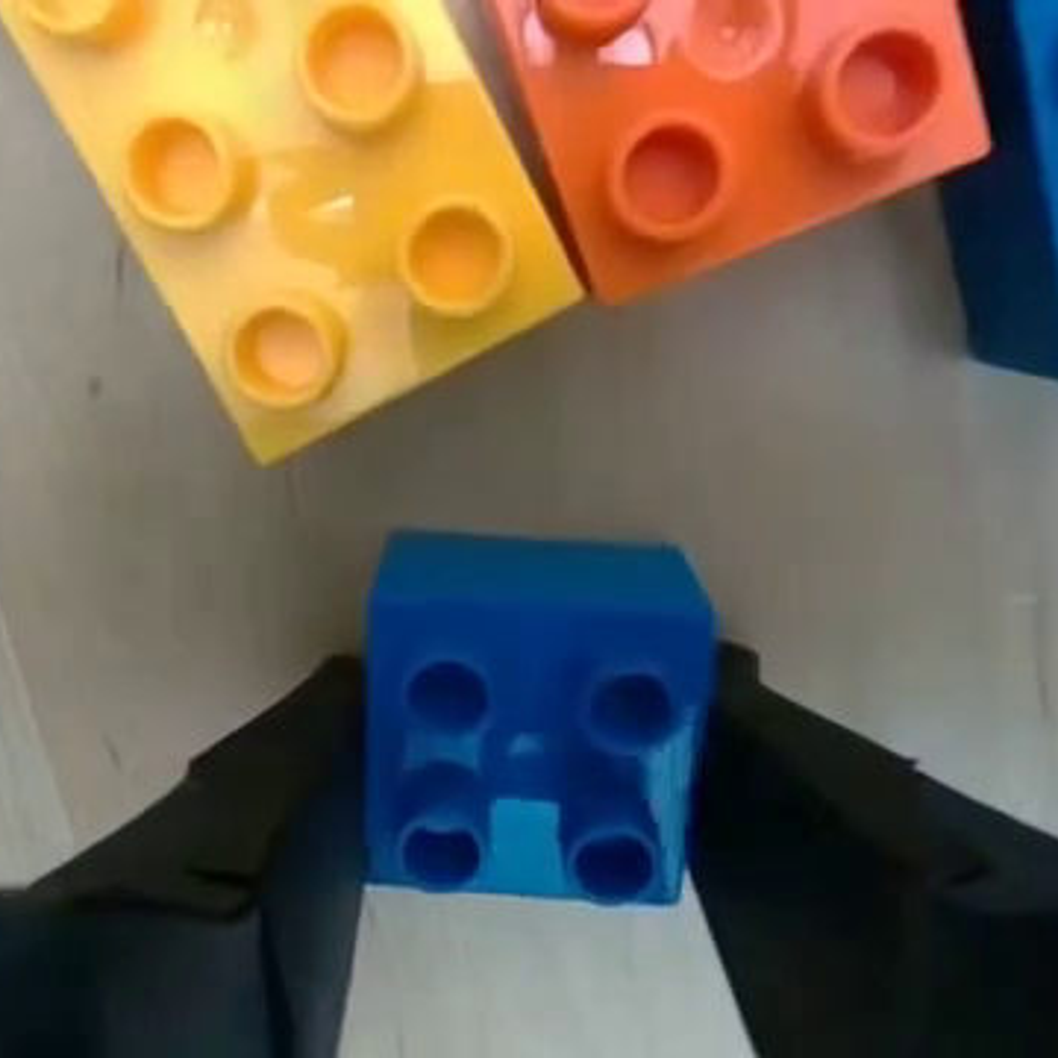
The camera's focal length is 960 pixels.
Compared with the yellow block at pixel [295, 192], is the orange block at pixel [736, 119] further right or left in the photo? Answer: Right
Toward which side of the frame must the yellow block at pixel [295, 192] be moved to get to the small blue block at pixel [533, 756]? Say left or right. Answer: Right
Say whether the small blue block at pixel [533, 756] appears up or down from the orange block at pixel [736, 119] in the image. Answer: Down
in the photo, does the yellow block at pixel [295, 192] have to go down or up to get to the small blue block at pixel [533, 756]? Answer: Down
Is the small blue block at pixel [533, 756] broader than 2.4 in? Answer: No
